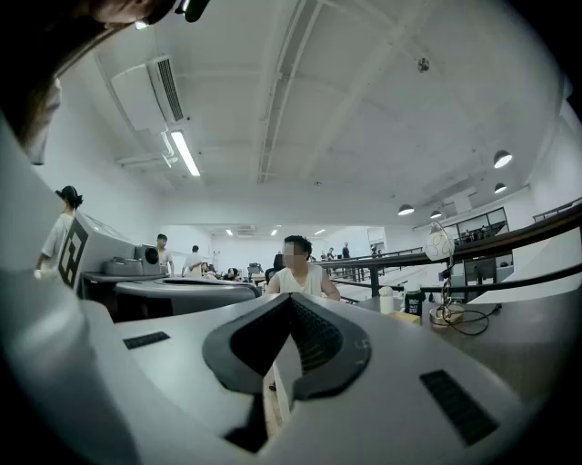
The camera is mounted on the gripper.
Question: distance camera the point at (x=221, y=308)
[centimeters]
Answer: around 8 centimeters

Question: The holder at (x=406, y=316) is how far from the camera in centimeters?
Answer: around 34 centimeters

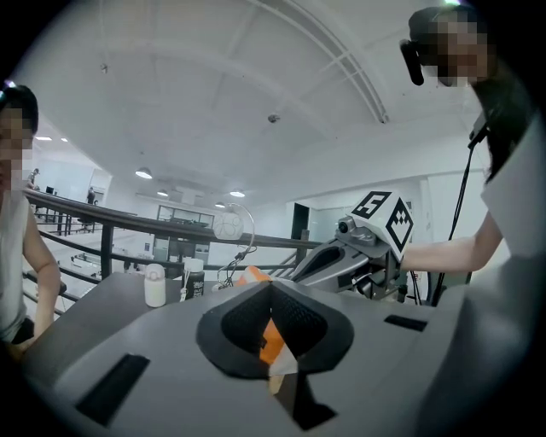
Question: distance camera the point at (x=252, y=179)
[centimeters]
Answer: around 498 centimeters

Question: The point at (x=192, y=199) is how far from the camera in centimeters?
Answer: around 529 centimeters

